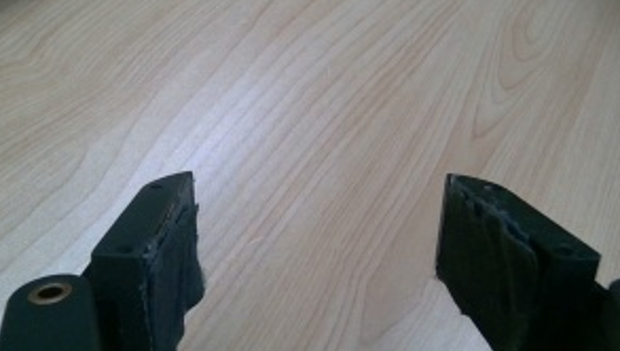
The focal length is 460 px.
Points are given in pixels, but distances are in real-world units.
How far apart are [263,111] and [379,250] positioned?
80mm

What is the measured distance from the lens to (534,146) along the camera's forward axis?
0.844 feet

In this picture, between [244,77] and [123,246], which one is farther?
[244,77]

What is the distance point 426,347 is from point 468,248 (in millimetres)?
104

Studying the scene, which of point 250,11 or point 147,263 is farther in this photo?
point 250,11

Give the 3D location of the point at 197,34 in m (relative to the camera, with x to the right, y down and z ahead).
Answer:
(-0.053, -0.066, 0.216)

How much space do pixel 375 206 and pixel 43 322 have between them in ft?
0.525

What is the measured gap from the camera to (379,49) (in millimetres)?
252

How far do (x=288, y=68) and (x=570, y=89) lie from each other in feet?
0.586

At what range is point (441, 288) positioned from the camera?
19.8cm

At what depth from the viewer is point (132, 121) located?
0.605 ft

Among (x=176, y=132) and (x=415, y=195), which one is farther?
(x=415, y=195)

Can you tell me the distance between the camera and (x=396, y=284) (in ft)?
0.628

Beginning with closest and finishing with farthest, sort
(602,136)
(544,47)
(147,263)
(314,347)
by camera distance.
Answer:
(147,263)
(314,347)
(602,136)
(544,47)

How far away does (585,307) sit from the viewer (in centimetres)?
7.5

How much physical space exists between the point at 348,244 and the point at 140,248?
0.426 ft

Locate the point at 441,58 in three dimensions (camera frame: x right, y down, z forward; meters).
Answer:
(0.072, -0.065, 0.265)

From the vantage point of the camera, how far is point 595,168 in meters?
0.266

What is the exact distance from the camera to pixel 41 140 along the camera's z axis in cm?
16.8

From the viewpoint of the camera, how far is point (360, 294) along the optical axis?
7.24 inches

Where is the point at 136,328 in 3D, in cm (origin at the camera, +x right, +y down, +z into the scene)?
(-2.8, 2.5, 7.1)

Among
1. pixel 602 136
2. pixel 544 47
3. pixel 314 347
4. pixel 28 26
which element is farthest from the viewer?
pixel 544 47

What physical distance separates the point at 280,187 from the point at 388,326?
71 mm
